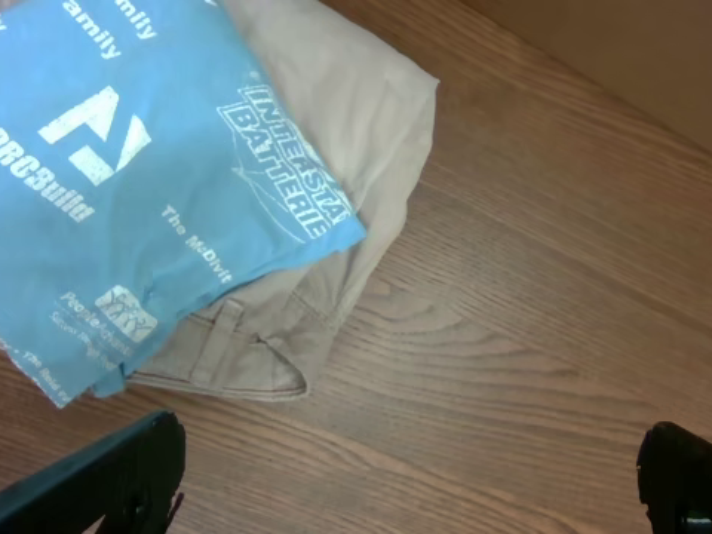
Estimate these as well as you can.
- How far apart are the jaw tips and the blue cloth near x=138, y=186? In cm, please. Reply in plain English.
- 23.7 centimeters, roughly.
- By how much should the gripper move forward to bring its tips level with the beige garment near x=244, y=350? In cm, please. Reply in plain English.
- Approx. 17.6 centimeters.
- sideways move needed to align with the beige garment near x=244, y=350? In cm, please. Reply in plain English.
- 10.7 centimeters to the left.
